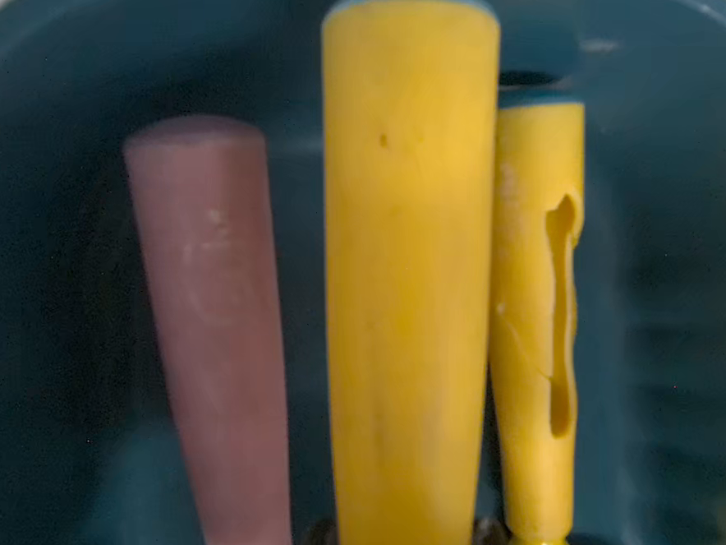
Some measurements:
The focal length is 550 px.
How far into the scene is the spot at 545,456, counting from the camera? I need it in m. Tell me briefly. Close to 0.14 metres.
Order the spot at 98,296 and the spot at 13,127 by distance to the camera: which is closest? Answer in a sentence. Pretty sure it's the spot at 13,127.
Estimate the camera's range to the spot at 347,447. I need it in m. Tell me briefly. About 0.07 metres from the camera.
